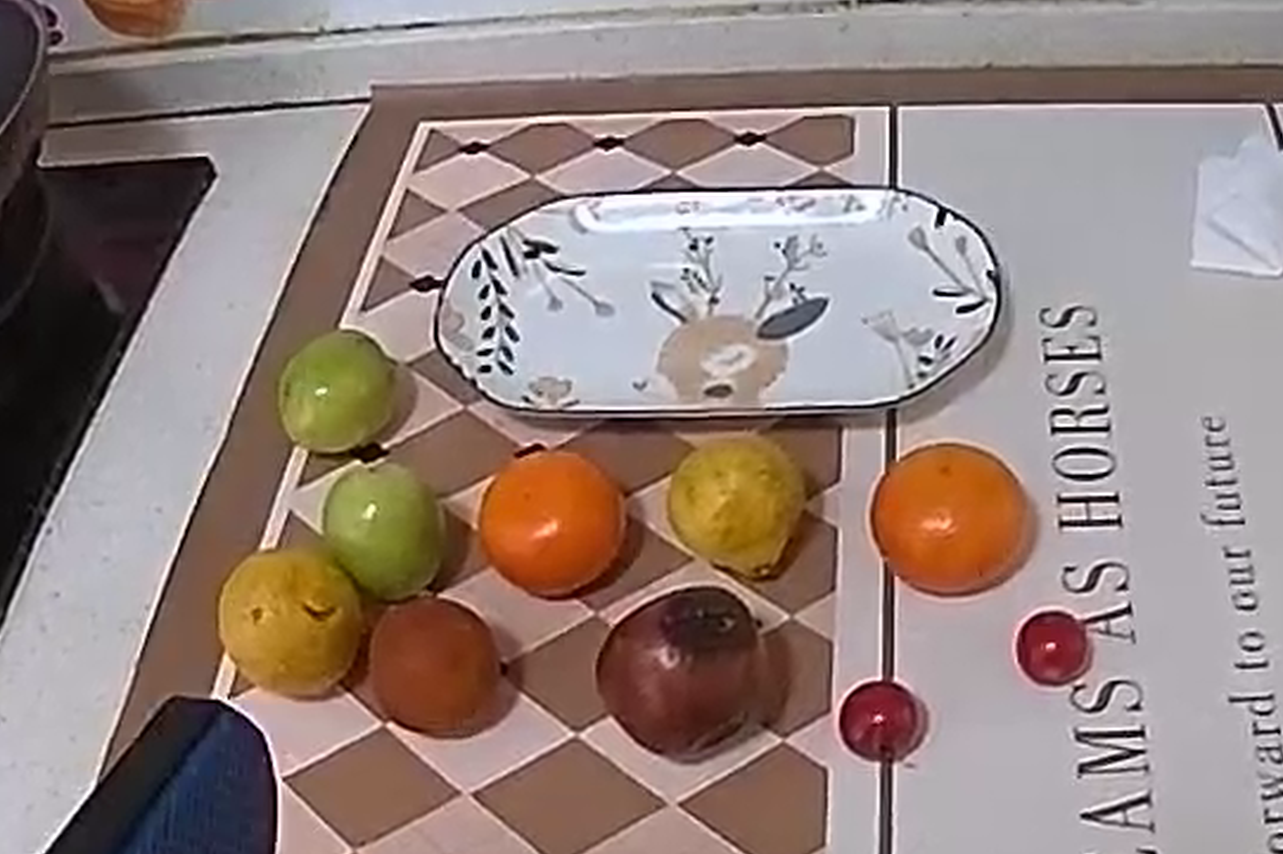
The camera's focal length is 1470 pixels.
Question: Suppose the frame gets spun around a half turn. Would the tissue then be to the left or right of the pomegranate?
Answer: Left.

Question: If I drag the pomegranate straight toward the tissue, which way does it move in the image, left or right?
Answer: Right.

